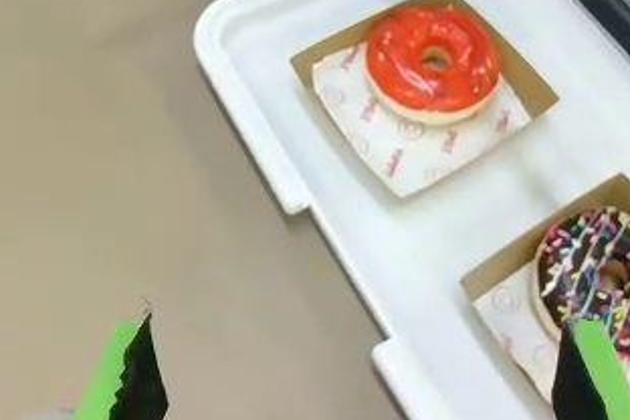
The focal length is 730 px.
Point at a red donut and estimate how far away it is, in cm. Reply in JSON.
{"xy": [433, 59], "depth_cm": 51.7}
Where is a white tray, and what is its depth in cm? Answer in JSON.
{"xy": [406, 251], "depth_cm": 45.5}
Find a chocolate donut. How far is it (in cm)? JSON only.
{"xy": [604, 261], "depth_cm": 42.3}
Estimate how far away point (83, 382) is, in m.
0.403
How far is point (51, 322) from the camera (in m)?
0.422
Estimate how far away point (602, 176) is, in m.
0.493
